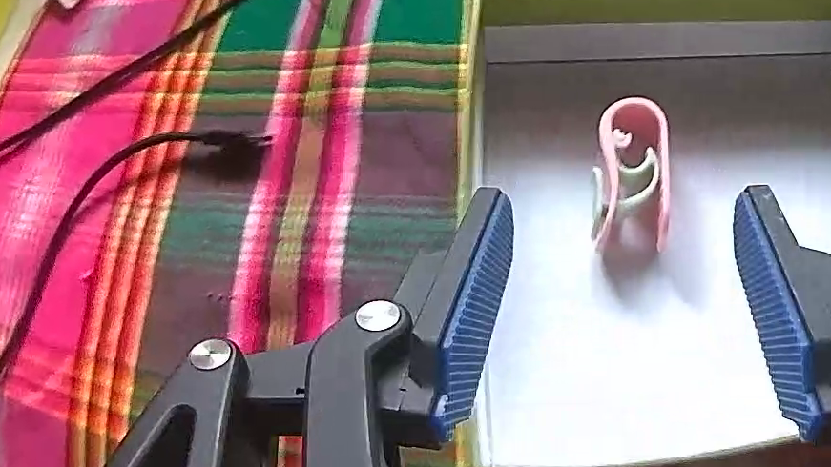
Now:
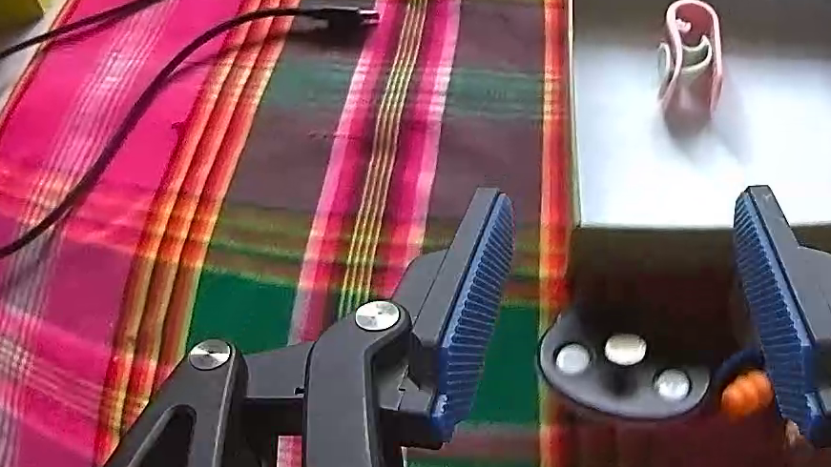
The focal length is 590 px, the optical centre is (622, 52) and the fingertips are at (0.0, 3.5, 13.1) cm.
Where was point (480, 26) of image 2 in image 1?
[383, 144]
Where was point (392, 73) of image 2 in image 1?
[287, 214]
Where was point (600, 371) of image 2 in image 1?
out of view
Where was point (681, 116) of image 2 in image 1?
[623, 255]
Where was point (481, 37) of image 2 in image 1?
[384, 160]
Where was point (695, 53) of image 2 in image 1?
[637, 177]
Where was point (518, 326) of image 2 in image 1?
out of view
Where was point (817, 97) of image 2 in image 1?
[795, 202]
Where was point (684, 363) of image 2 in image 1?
out of view
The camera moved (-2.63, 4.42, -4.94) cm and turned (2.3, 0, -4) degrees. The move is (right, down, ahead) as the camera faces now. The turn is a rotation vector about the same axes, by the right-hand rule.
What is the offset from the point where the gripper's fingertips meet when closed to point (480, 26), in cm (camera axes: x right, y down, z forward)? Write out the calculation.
Match in image 1: (383, 144)
Lens distortion: noticeable, but triangulation still works here
Without the rotation = (383, 144) rotated by (-2.3, 0, 4) degrees = (375, 151)
Parallax in y = 151 - 26 = 125 px
Pixels from centre = 151 - 52 = 99 px
Depth = (focal length × move down - pixels from centre × move ahead) / parallax = (590 × 4.42 - 99 × (-4.94)) / 125 = (2607.8 - (-489.06)) / 125 = 3096.86 / 125 = 24.8 cm
Right of the camera = (x - centre x) × depth / focal length = (480 - 622) × 24.8 / 590 = -6.0 cm
Down from the camera = (y - centre y) × depth / focal length = (26 - 52) × 24.8 / 590 = -1.1 cm
From the fingertips = (right, down, depth) - fingertips = (-6.0, -1.1, 24.8) - (0.0, 3.5, 13.1) = (-6.0, -4.6, 11.7) cm
Between the fingers? no
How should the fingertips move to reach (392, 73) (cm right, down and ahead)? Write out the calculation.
Match in image 1: (287, 214)
Lens distortion: too large to triangulate
Estimated depth ≈ 21.4 cm
Right of the camera ≈ -8.8 cm
Down from the camera ≈ 0.8 cm
From the fingertips = (right, down, depth) - fingertips = (-8.8, 0.8, 21.4) - (0.0, 3.5, 13.1) = (-8.8, -2.7, 8.3) cm
Between the fingers? no
